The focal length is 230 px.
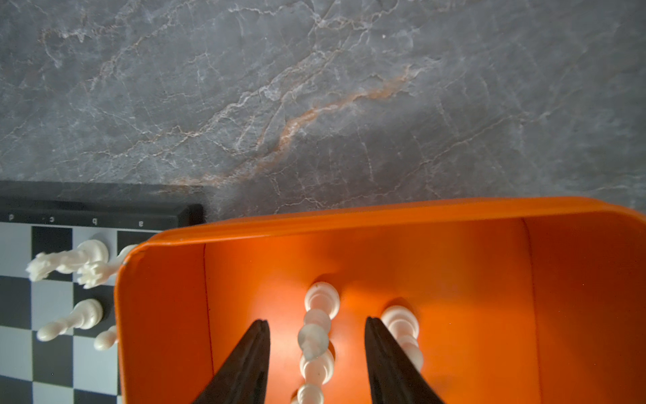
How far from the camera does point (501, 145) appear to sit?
120mm

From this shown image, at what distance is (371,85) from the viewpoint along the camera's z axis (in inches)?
5.07

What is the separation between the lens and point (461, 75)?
0.400 feet

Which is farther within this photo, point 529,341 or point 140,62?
point 140,62

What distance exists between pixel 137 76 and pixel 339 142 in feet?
0.463

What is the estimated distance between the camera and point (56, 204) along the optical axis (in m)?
0.153

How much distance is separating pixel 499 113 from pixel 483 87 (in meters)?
0.016

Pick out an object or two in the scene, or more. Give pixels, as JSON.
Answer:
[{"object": "orange tray", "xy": [349, 217]}]

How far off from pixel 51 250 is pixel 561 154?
0.980ft

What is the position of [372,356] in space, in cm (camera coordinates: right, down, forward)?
(2.1, 5.4, 8.3)

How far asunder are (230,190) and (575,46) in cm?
19.9

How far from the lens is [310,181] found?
0.443 feet

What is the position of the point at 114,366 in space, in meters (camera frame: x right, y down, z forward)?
(-0.123, 0.095, 0.138)

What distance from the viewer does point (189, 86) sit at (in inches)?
5.70

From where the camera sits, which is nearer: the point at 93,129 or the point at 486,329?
the point at 486,329

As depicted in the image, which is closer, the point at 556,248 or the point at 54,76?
the point at 556,248

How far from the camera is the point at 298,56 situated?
13.4cm

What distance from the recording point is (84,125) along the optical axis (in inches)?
6.16
